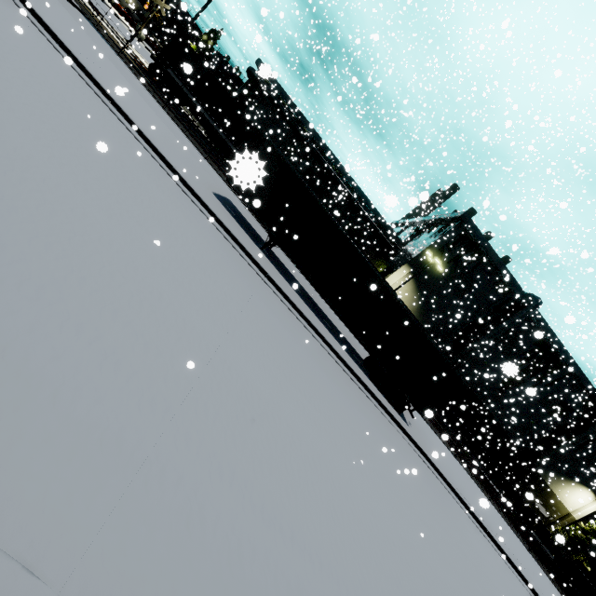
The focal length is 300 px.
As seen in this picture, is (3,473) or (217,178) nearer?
(3,473)

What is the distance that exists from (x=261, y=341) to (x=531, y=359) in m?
39.6

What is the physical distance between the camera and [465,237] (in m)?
32.5

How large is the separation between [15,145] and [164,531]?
6.30 m

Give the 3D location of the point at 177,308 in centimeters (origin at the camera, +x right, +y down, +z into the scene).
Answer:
(-232, 21, 573)

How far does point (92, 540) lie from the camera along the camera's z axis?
2.45 meters

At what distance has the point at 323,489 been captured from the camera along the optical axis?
5.71 m

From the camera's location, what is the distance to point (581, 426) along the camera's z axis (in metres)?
36.2

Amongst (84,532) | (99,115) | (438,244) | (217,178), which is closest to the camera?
(84,532)

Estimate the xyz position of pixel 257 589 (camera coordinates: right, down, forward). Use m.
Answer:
(-0.45, 3.24, 3.32)

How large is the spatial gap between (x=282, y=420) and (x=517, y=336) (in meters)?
38.3

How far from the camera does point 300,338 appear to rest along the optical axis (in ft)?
36.4

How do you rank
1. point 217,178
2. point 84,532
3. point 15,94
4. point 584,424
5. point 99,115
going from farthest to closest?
point 584,424
point 217,178
point 99,115
point 15,94
point 84,532

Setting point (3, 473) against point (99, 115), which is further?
point (99, 115)

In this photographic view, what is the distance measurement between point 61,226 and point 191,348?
2752 millimetres

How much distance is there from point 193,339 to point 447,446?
25.1 metres

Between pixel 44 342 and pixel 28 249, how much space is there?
1.46m

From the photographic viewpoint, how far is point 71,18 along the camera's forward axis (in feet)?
47.2

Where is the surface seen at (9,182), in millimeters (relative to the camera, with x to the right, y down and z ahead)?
(-4216, -1696, 4359)

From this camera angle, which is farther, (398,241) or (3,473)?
(398,241)

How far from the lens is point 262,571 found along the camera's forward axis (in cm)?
350

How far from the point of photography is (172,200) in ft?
31.7

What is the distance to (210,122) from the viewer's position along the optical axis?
2439 centimetres
